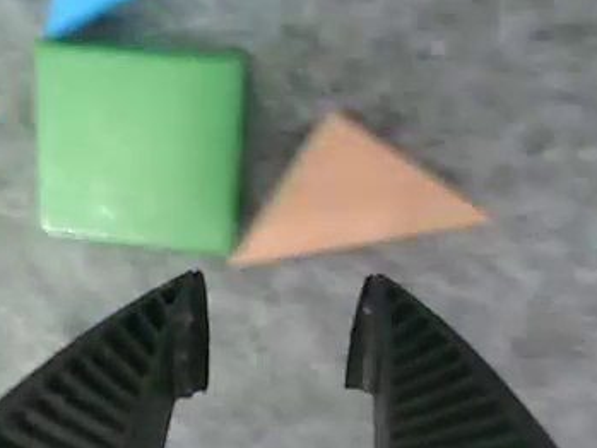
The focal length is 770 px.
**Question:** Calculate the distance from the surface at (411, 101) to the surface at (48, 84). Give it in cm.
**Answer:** Approx. 6.4 centimeters

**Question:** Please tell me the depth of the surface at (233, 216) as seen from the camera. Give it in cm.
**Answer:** Approx. 14.1 centimeters

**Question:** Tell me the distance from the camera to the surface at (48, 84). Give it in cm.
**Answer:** Approx. 13.1 centimeters

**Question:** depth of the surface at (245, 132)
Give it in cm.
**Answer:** Approx. 14.1 centimeters

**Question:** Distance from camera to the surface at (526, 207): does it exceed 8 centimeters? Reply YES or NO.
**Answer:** YES

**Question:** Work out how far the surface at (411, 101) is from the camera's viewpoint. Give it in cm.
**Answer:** Approx. 14.0 centimeters

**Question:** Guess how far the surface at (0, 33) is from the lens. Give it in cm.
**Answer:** Approx. 13.5 centimeters

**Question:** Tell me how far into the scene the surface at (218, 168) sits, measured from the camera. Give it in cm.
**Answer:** Approx. 13.7 centimeters

